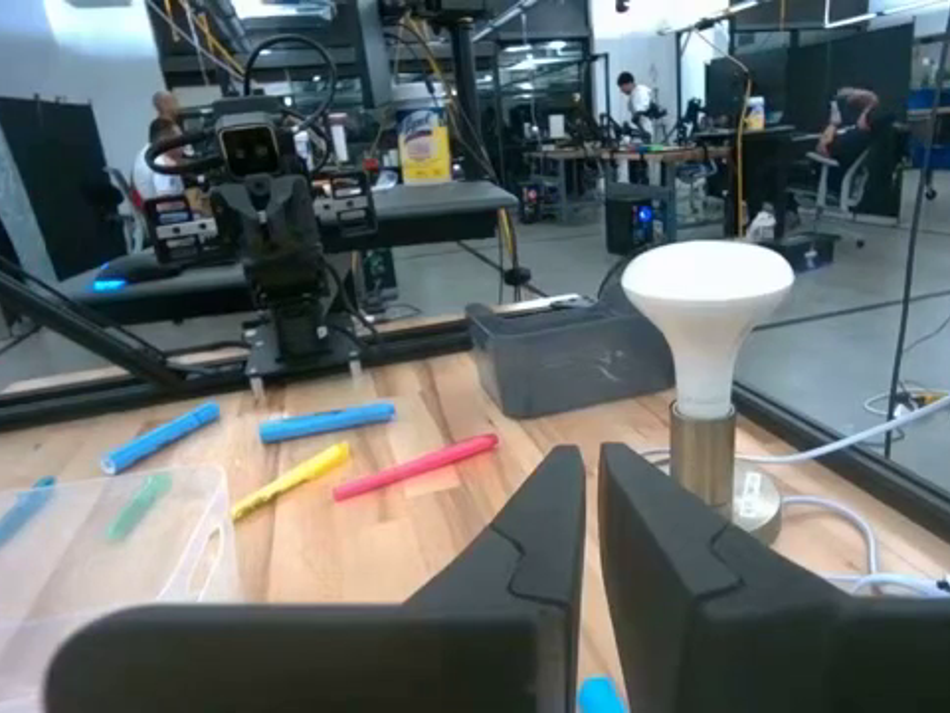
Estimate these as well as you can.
Where would you grab the lamp, its right or left side, to pull it out toward the nearest side edge of the image?

right

If the gripper moves left in the camera's view, relative to the lamp is it heading toward it or away from it?

away from it

